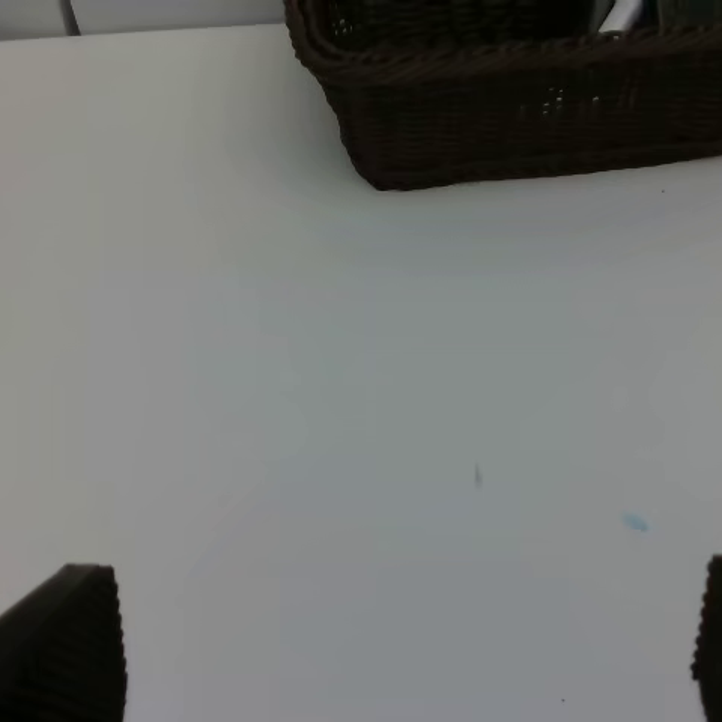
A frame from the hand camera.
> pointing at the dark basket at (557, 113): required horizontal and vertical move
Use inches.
Right: 3.6 inches and up: 0.3 inches
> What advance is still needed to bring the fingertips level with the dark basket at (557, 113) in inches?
16.0 inches
